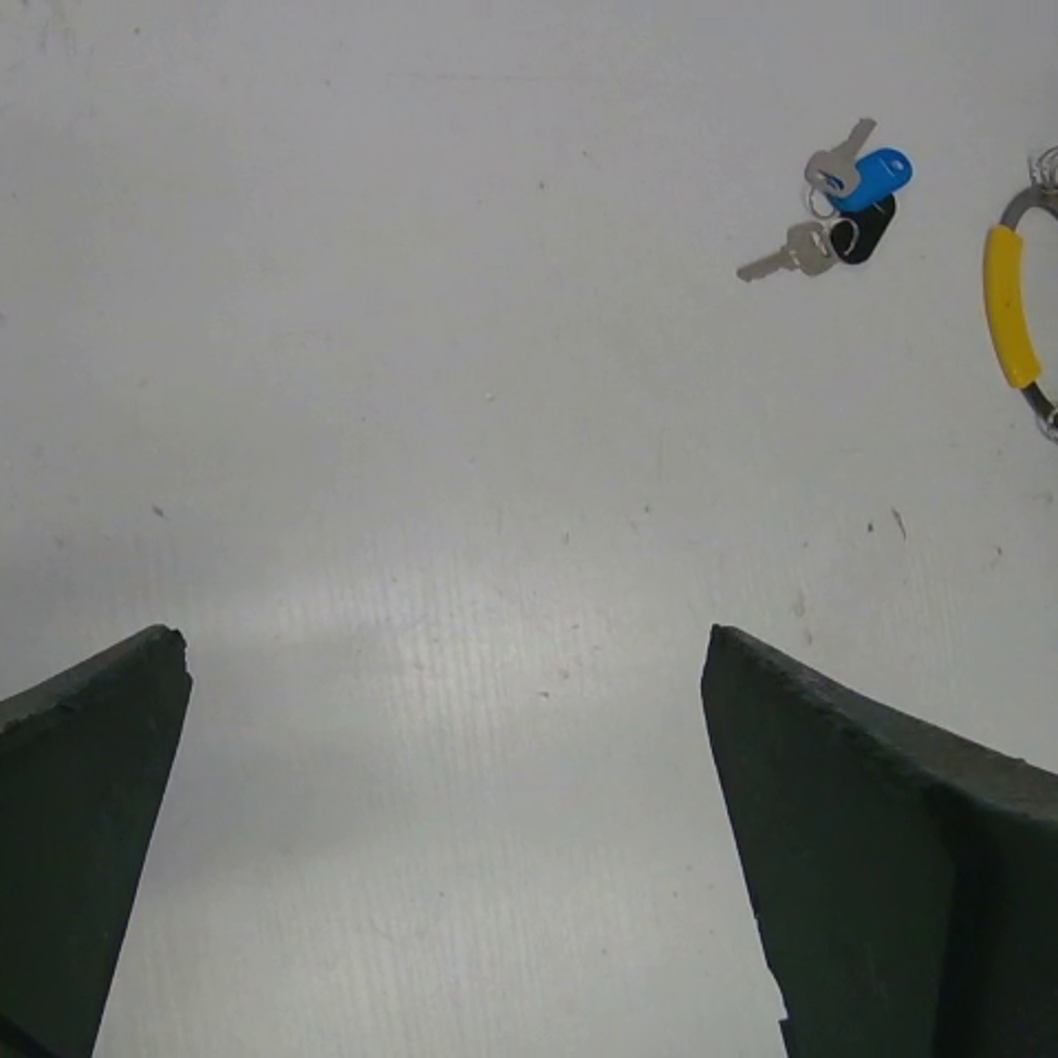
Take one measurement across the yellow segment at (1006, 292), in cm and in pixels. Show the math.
True size ≈ 8.2 cm
Edges: (996, 228), (1021, 389)
Size in the image = √((1021 − 996)² + (389 − 228)²) = 163 px
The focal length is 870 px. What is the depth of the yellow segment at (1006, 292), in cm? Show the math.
Distance = focal length × true size ÷ size in the image = 870 × 8.2 ÷ 163 = 43.8 cm
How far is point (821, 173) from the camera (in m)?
0.403
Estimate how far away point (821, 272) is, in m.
0.397
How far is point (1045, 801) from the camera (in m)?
0.075
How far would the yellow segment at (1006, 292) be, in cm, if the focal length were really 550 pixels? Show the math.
Distance = focal length × true size ÷ size in the image = 550 × 8.2 ÷ 163 = 27.7 cm
